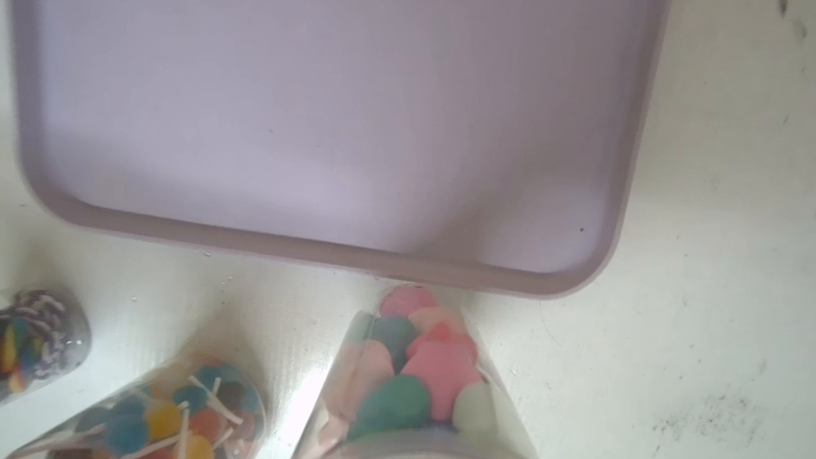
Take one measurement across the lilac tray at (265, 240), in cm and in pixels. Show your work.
True size ≈ 32.2 cm
Opposite edges: (16, 123), (644, 123)
Size in the image = 644 − 16 = 628 px
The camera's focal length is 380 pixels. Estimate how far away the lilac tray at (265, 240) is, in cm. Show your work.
Distance = focal length × true size ÷ size in the image = 380 × 32.2 ÷ 628 = 19.5 cm
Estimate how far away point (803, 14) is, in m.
0.174
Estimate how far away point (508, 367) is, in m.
0.211
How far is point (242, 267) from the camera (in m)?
0.208
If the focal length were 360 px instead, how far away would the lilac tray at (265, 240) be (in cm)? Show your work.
Distance = focal length × true size ÷ size in the image = 360 × 32.2 ÷ 628 = 18.5 cm
